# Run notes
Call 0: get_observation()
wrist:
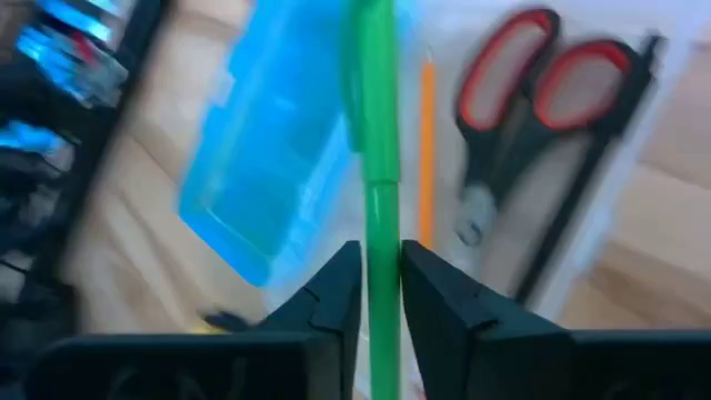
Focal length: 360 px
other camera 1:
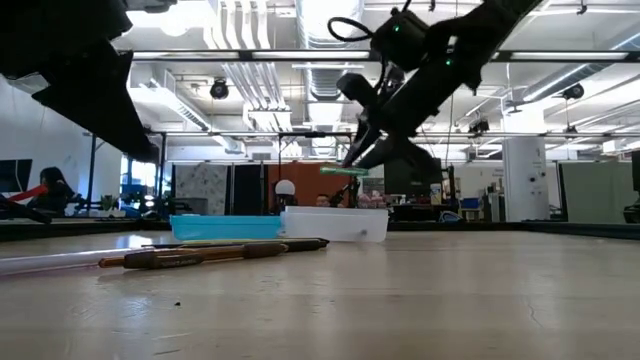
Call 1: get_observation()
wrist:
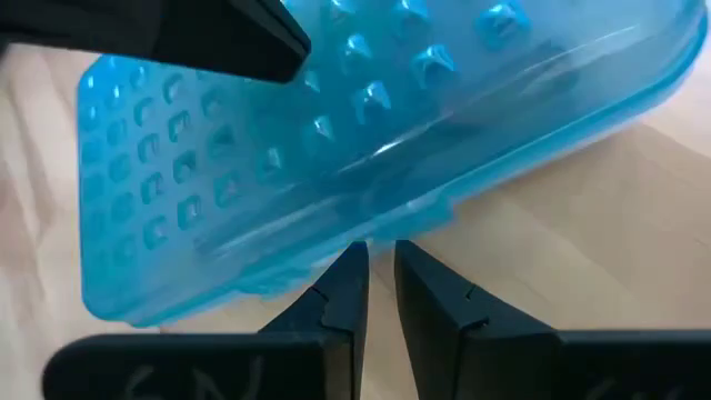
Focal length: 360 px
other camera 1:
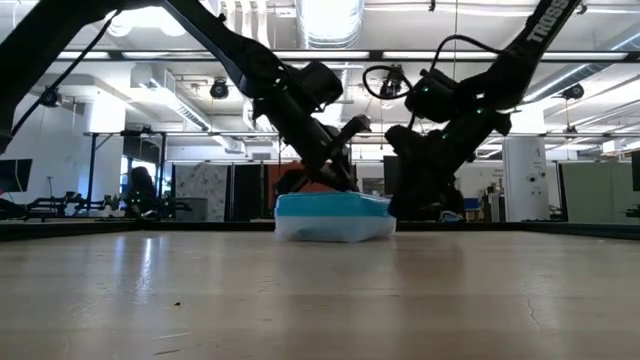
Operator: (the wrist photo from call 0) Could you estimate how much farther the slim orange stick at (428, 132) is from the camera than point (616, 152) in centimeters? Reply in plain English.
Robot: The depth gap between point (616, 152) and the farther slim orange stick at (428, 132) is 5.5 centimetres.
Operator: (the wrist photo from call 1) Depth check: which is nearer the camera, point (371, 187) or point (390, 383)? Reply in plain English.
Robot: The nearer to the camera, of point (371, 187) and point (390, 383), is point (371, 187).
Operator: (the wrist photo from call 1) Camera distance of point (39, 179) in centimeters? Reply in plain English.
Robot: Point (39, 179) appears at a camera distance of 31.2 centimetres.
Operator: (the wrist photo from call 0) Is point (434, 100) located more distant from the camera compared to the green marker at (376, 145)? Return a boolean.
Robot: True
